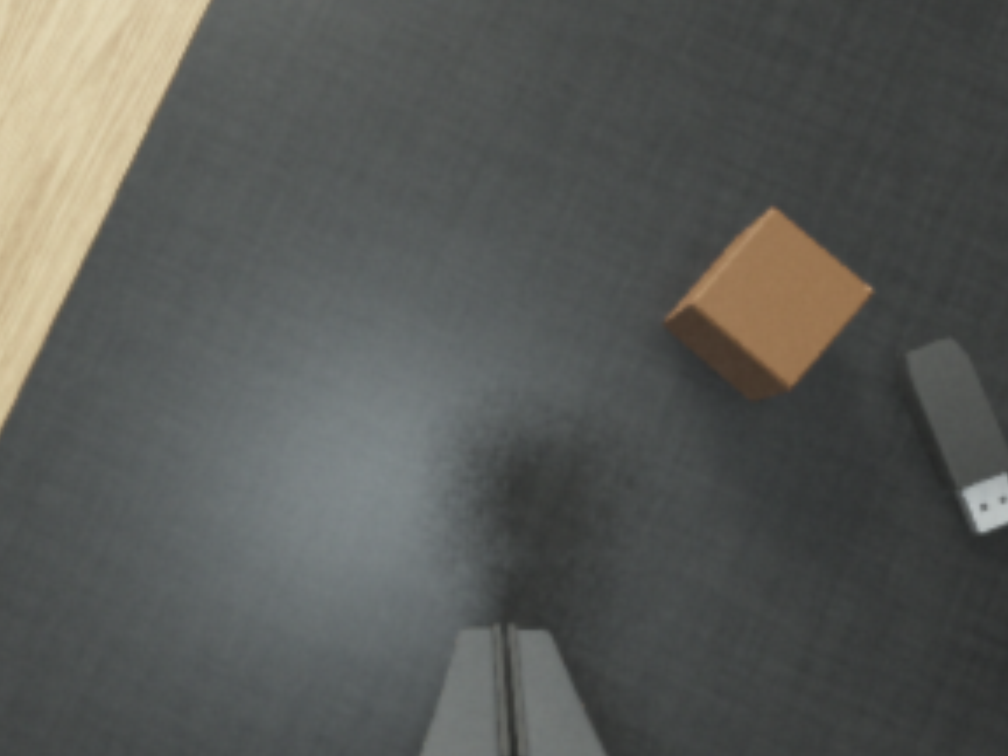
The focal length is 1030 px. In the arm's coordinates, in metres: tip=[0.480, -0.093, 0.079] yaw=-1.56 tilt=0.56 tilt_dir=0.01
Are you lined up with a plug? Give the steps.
Plug: at (960, 432)
Spot straight below the gripper: (473, 581)
Offset right in the picture: about 0.120 m
Offset up in the picture: about 0.040 m
Picture right, in the arm's axes = (cos(yaw), sin(yaw)) = (cos(-1.56), sin(-1.56)) = (0.011, -1.000)
Picture up, in the arm's axes = (-sin(yaw), cos(yaw)) = (1.000, 0.011)
Move = offset right * picture right + offset up * picture up = 0.120 * (0.011, -1.000) + 0.040 * (1.000, 0.011) = (0.041, -0.120) m
Target = tip + move = (0.480, -0.093) + (0.041, -0.120) = (0.521, -0.213) m
Length of the move = sqrt(0.041^2 + (-0.120)^2) = 0.127 m
Lined up (within 0.02 m)? 0.127 >= 0.02, so no
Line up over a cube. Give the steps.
Cube: at (768, 306)
Spot straight below the gripper: (473, 581)
Offset right in the picture: about 0.066 m
Offset up in the picture: about 0.066 m
Picture right, in the arm's axes = (cos(yaw), sin(yaw)) = (cos(-1.56), sin(-1.56)) = (0.011, -1.000)
Picture up, in the arm's axes = (-sin(yaw), cos(yaw)) = (1.000, 0.011)
Move = offset right * picture right + offset up * picture up = 0.066 * (0.011, -1.000) + 0.066 * (1.000, 0.011) = (0.067, -0.065) m
Target = tip + move = (0.480, -0.093) + (0.067, -0.065) = (0.547, -0.158) m
Length of the move = sqrt(0.067^2 + (-0.065)^2) = 0.093 m
Already lined up (within 0.02 m)? 0.093 >= 0.02, so no
